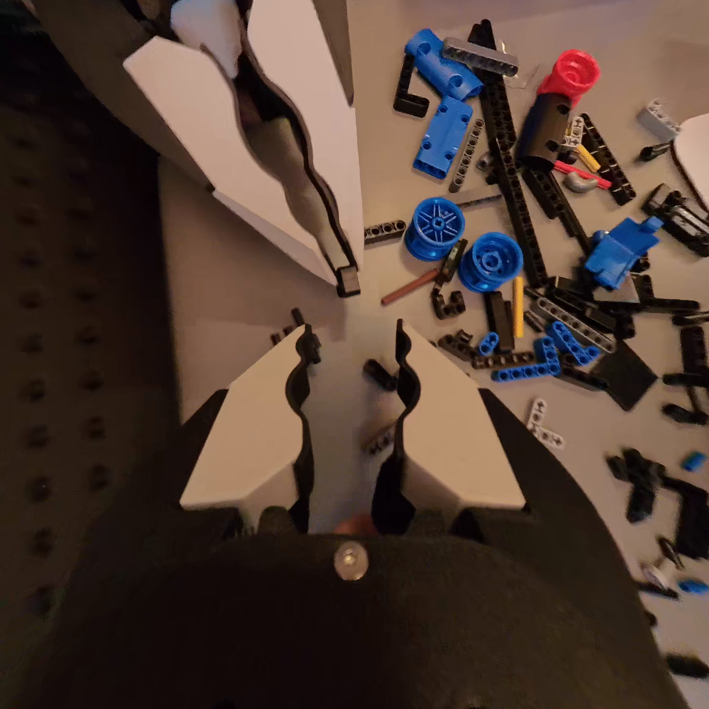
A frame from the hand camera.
distance from camera to the point at (520, 602)? Measure in m. Answer: 0.045m
Q: distance between the point at (203, 295) and the brown axle at (408, 287)? Measure in m. Answer: 0.119m
Where along the depth axis is the brown axle at (408, 287), counting from the camera? Measure in m. Answer: 0.179m
What's the range from the camera to the point at (645, 74)? Measure in m. Answer: 0.233m
From where the camera stands, is the point at (203, 295) or the point at (495, 80) closer? Answer: the point at (203, 295)
Depth estimate for the point at (126, 204), please. Measure in m. Answer: 0.157m
